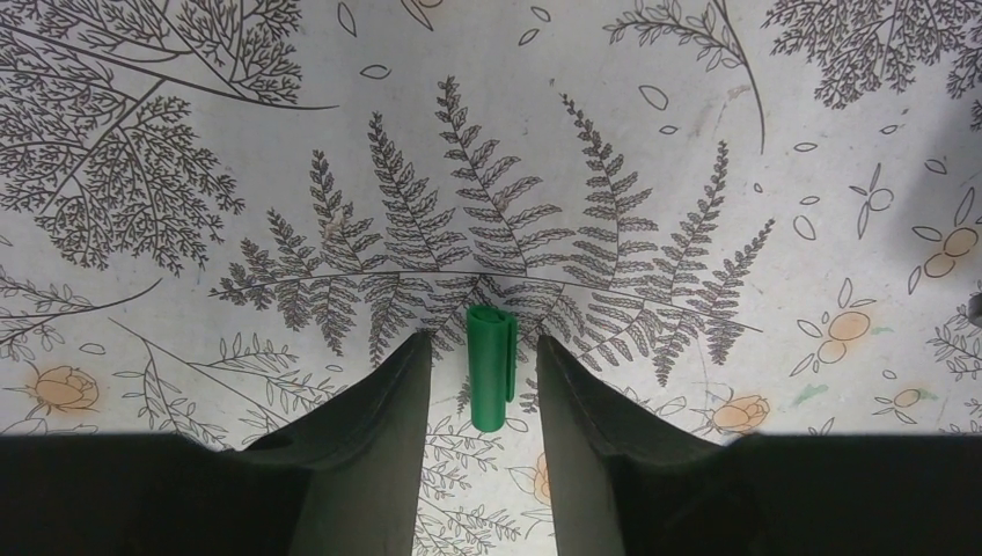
Seen from the camera, the green marker cap lies at a depth of one hundred thirty-eight millimetres.
The span of the green marker cap from edge to edge is fourteen millimetres.
